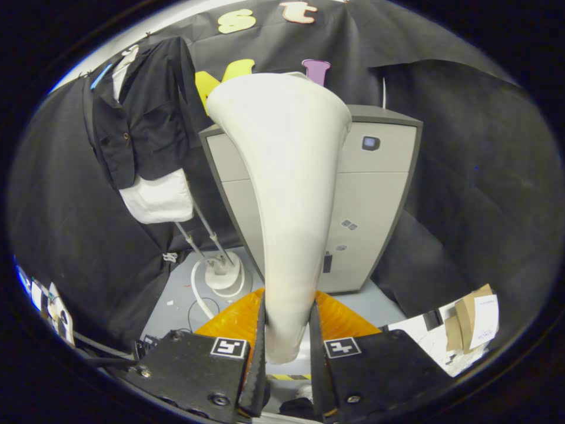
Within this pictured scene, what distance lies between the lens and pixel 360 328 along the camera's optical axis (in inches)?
3.00

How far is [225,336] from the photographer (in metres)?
0.071

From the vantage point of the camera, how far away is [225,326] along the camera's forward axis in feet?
0.267

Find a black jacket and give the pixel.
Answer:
(144, 129)

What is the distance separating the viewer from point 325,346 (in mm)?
59

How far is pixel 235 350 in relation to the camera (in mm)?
54

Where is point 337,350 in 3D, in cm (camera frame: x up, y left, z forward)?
(-6.5, -2.2, 5.4)

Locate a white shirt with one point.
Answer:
(159, 197)

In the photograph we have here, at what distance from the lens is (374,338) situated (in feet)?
0.188

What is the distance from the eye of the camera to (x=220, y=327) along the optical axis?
0.262 ft

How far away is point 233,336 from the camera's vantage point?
0.072 metres

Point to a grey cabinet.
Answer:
[374, 194]

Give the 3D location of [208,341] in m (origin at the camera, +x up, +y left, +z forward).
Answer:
(-0.064, 0.033, 0.058)
